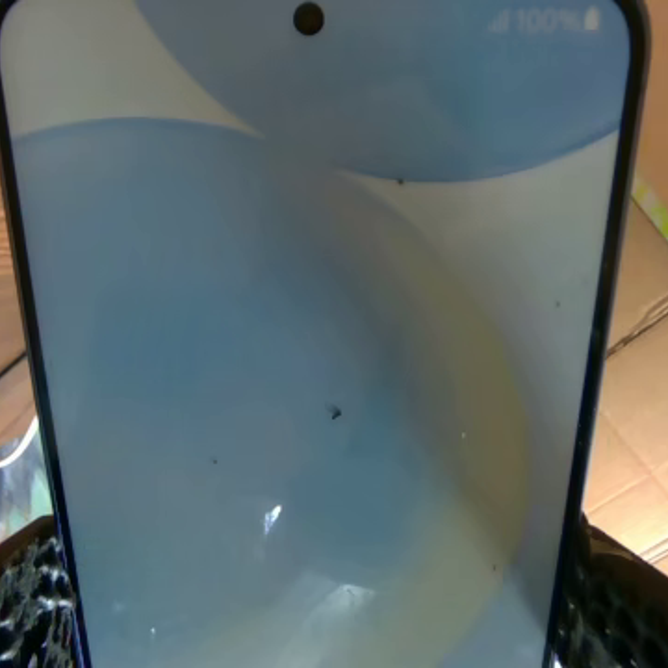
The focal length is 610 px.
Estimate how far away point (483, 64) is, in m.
0.07
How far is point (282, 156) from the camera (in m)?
0.07
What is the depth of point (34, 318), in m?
0.08
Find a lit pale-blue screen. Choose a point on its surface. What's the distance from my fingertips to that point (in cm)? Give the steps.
Where the fingertips would meet: pixel (320, 548), depth ≈ 9.5 cm
Lit pale-blue screen: pixel (316, 353), depth ≈ 7.7 cm
Ahead = object depth − fingertip depth = 7.7 − 9.5 = -1.8 cm
Right of the fingertips ≈ 0.0 cm
Down from the fingertips ≈ -3.1 cm
Straight-line distance = √(ahead² + right² + down²) = √((-1.8)² + 0.0² + (-3.1)²) = 3.6 cm
